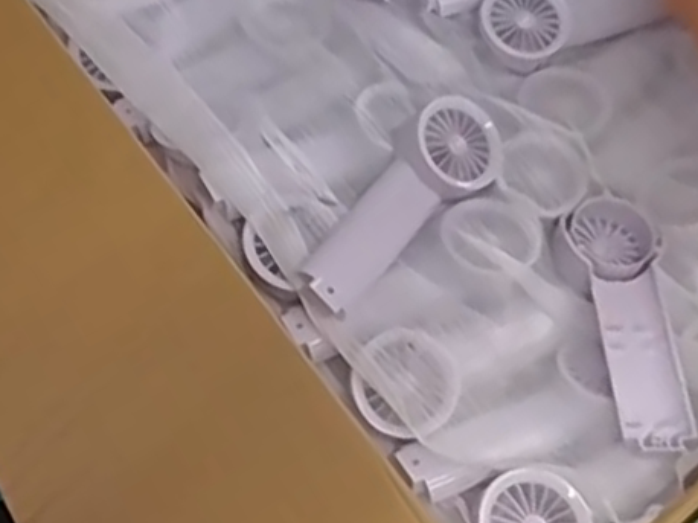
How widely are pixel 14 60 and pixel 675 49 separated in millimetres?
474

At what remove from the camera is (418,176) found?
602 millimetres

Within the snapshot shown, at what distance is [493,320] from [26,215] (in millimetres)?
302

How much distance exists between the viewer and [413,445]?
530mm

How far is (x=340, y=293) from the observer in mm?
555

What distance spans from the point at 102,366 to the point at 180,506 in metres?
0.097

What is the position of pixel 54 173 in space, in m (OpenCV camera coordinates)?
(-0.187, -0.056, 0.588)

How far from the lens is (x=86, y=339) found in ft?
1.835

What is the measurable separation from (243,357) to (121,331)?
8.9cm

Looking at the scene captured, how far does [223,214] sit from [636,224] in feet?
0.860

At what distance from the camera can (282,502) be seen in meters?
0.487

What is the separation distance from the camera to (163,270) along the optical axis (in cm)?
53.1

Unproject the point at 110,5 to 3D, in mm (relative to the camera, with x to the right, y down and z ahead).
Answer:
(-170, -182, 663)

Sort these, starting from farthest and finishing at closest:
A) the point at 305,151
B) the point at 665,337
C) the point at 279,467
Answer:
the point at 305,151 → the point at 665,337 → the point at 279,467

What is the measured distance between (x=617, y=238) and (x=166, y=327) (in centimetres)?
29.1

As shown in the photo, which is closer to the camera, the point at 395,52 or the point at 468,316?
the point at 468,316

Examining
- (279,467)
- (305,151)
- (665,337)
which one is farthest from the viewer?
(305,151)

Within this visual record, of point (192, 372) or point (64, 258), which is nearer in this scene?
point (192, 372)

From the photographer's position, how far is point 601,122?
657 mm

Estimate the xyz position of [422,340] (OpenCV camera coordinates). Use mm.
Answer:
(44, 47, 554)

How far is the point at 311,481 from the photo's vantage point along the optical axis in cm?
47.8

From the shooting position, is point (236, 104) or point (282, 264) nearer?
point (282, 264)

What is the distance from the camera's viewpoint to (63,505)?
0.543 m
